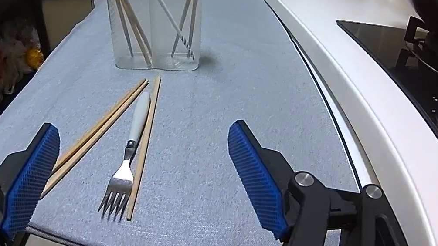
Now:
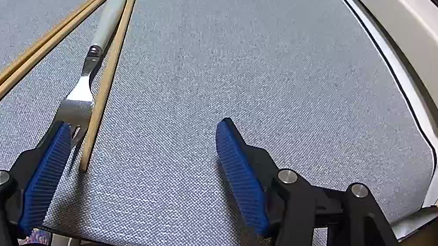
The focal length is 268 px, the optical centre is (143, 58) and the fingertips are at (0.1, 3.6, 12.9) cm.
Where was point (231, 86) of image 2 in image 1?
[220, 169]
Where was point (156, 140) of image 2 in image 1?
[172, 202]
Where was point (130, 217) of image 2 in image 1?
[156, 244]
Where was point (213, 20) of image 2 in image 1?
[212, 119]
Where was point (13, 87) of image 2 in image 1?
[74, 165]
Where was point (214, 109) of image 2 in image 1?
[208, 183]
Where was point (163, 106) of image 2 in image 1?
[176, 181]
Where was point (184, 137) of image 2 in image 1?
[188, 200]
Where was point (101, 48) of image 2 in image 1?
[135, 141]
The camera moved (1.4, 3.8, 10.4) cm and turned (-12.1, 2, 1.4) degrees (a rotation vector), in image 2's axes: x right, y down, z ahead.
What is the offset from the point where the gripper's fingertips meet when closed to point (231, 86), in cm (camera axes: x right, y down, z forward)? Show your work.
Match in image 1: (220, 169)
Lens distortion: too large to triangulate
Depth ≈ 17.2 cm
Right of the camera ≈ 5.9 cm
Down from the camera ≈ 1.9 cm
Offset = (right, down, depth) - fingertips = (5.9, 1.9, 17.2) - (0.1, 3.6, 12.9) = (5.8, -1.7, 4.3) cm
Would the fingertips close on that exact spot? no
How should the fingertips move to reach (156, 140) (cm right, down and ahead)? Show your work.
Match in image 1: (172, 202)
Lens distortion: too large to triangulate
Depth ≈ 14.5 cm
Right of the camera ≈ 0.7 cm
Down from the camera ≈ 4.6 cm
Offset = (right, down, depth) - fingertips = (0.7, 4.6, 14.5) - (0.1, 3.6, 12.9) = (0.6, 1.0, 1.6) cm
Would the fingertips close on that exact spot? maybe
